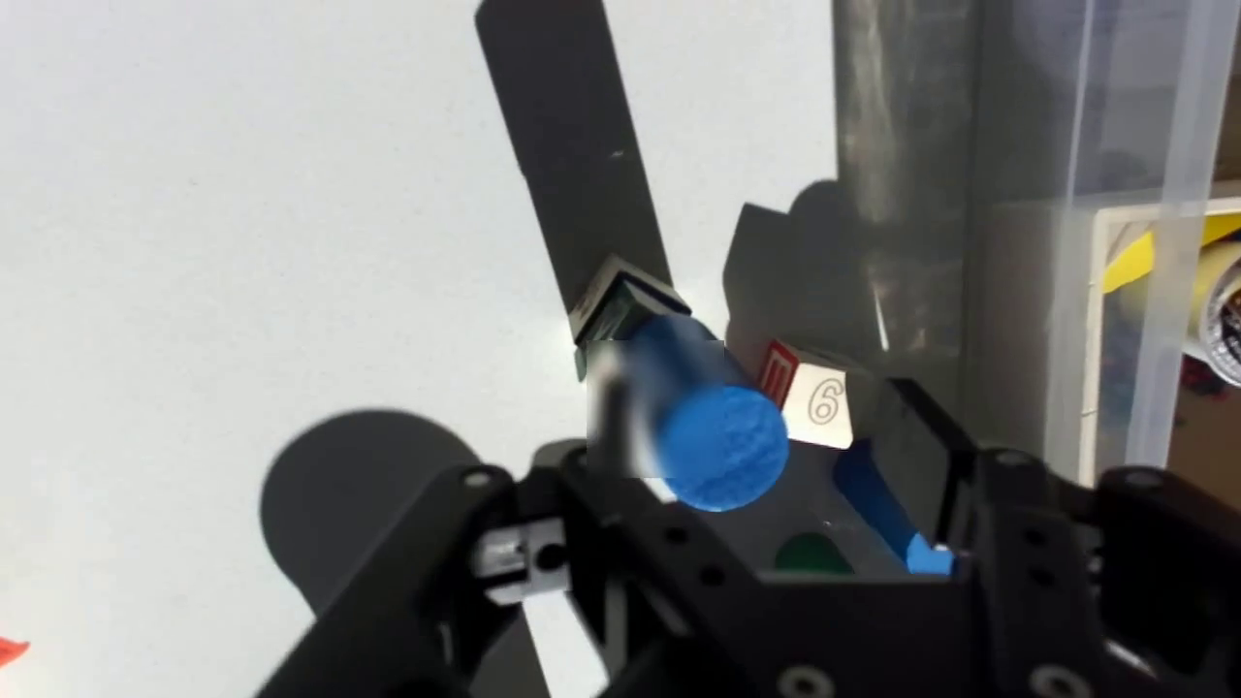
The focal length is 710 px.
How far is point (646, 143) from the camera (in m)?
0.246
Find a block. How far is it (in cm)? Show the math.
Location: (803, 384)
Edge pixels: (795, 439), (822, 358)
Apparent span = sqrt((822 - 795)**2 + (439 - 358)**2) = 85 px
Physical span ~ 3.1 cm
Distance from the camera = focal length * physical span / apparent span = 710 * 3.1 / 85 = 25.9 cm
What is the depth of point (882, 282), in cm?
27.4
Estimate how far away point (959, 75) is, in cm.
25.3
